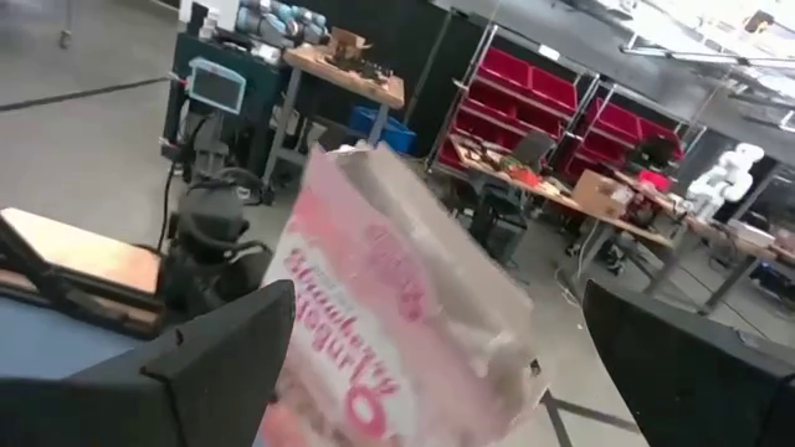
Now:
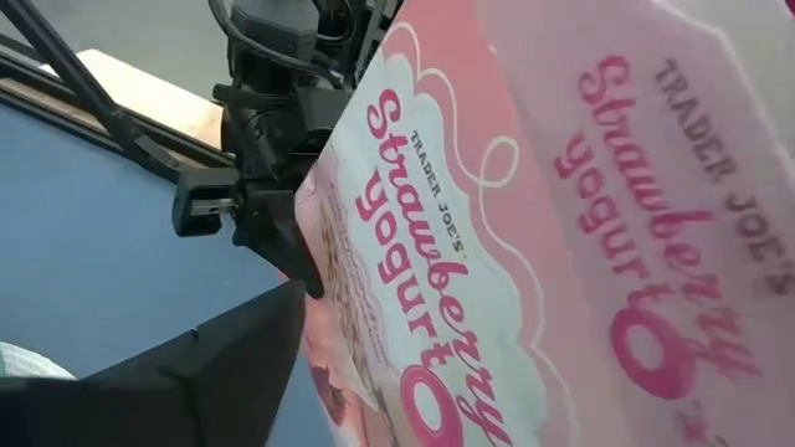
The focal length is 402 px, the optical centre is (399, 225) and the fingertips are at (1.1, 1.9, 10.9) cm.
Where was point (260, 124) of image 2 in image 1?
[204, 281]
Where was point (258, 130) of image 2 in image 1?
[203, 285]
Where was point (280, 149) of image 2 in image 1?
[226, 297]
